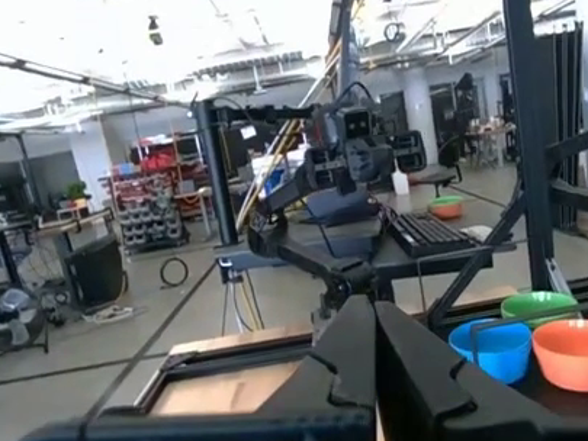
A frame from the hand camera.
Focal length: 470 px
Which is farther from the spot the photo was taken from, the spot at (106, 340) or the spot at (166, 289)?
spot at (166, 289)
Please report the distance between the lens and the spot at (32, 383). Report lengths in m. Roughly is fine. Number only.
2.9
Length of the straight line joining the spot at (166, 289) and the spot at (211, 145), in m? Roughly is fine. Number only.
3.1
